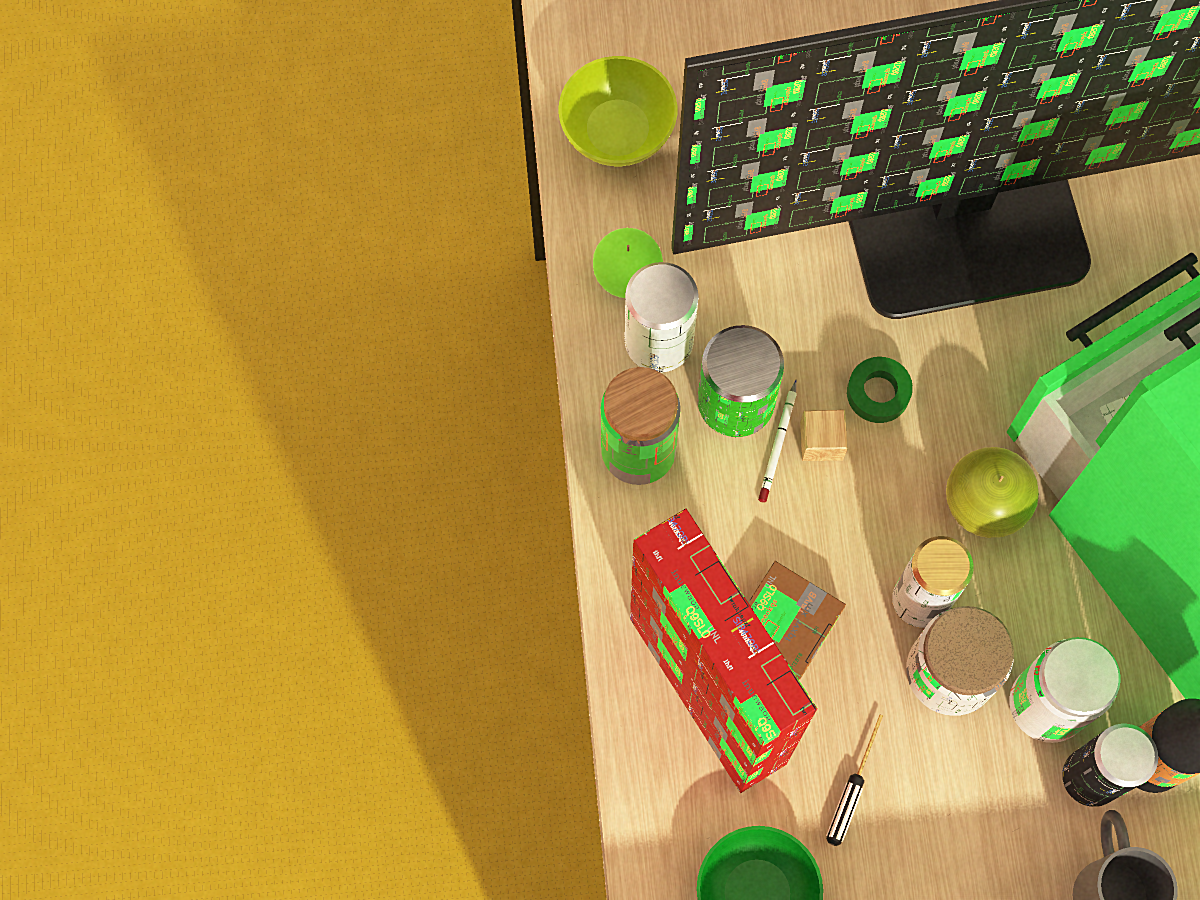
camera depth of the can seen at (739, 380): 5.9 ft.
the jar seen at (960, 660) camera distance: 5.6 ft.
nearer item, the spot at pixel (725, 491) vs the spot at pixel (726, 655): The spot at pixel (726, 655).
camera range to the screwdriver seen at (849, 799): 5.8 ft.
closest between the spot at pixel (1009, 180) and the spot at pixel (315, 673): The spot at pixel (1009, 180).
the spot at pixel (807, 75) distance from viewpoint: 5.2 ft.
